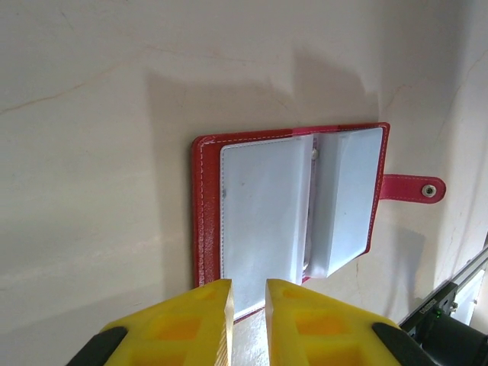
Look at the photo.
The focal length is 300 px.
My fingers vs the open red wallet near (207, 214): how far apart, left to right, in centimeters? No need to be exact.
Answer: 2 cm to the left
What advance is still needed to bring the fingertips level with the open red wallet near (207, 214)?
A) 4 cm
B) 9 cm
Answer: A) 4 cm
